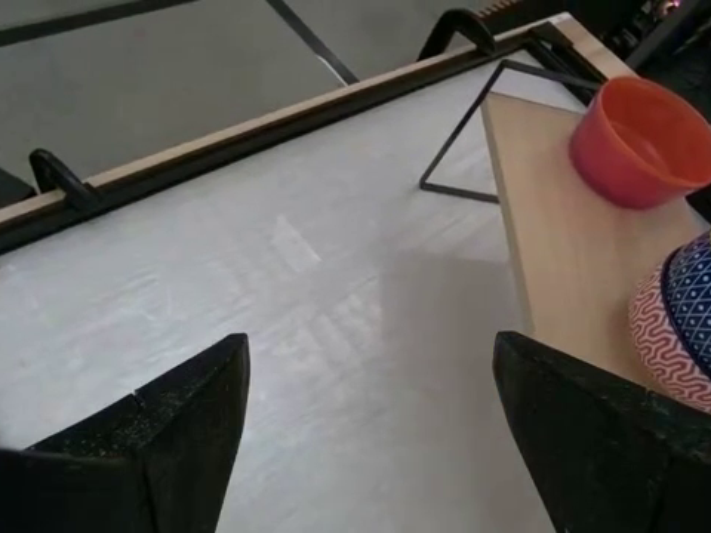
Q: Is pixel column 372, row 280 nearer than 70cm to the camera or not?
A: Yes.
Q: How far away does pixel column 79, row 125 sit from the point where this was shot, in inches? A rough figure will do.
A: 52in.
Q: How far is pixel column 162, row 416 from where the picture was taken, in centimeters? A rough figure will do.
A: 7cm.
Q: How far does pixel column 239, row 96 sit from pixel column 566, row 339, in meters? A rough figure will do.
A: 1.46m.
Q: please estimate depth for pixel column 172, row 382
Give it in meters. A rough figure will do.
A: 0.08m.
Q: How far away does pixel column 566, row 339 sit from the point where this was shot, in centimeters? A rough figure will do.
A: 33cm.
